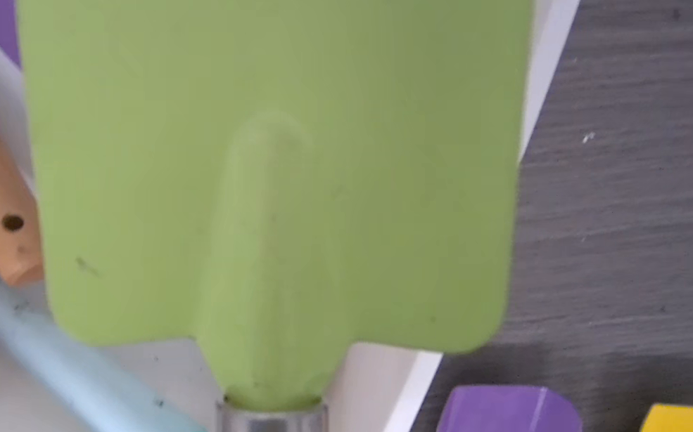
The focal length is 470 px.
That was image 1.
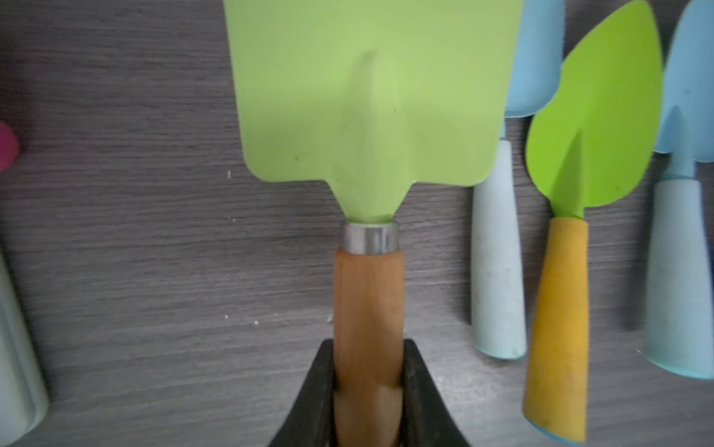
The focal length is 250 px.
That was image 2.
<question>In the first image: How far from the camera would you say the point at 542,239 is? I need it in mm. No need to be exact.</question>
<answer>234 millimeters</answer>
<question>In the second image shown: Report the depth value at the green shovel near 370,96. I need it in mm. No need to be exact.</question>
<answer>72 millimeters</answer>
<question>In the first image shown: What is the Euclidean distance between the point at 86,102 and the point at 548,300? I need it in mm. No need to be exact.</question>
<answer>221 millimeters</answer>
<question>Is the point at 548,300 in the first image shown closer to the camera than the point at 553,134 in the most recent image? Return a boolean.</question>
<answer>false</answer>
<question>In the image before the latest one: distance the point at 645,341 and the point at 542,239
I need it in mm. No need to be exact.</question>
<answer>72 millimeters</answer>
